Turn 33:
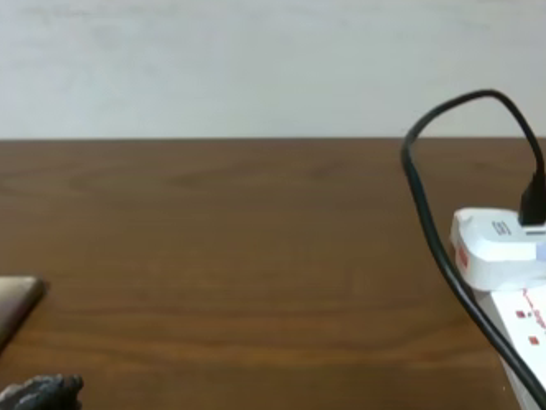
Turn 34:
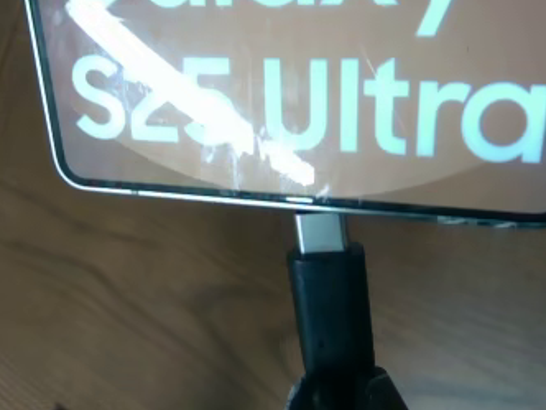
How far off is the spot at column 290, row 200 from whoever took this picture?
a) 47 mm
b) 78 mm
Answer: b) 78 mm
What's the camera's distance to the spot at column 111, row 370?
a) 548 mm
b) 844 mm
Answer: a) 548 mm
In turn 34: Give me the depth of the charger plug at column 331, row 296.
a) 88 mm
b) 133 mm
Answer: a) 88 mm
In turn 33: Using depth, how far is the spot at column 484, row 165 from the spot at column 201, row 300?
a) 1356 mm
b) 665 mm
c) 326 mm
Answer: c) 326 mm
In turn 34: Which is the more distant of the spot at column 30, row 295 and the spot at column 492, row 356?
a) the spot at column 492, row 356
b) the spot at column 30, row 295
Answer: b) the spot at column 30, row 295
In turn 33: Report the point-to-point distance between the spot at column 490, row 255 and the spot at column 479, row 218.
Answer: 34 mm
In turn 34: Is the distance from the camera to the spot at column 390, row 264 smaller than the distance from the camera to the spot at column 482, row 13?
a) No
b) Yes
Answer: a) No
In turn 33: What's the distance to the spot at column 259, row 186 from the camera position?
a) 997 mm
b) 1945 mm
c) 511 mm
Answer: c) 511 mm
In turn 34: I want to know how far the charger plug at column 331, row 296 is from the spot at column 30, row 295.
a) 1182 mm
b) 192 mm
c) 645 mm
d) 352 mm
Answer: c) 645 mm
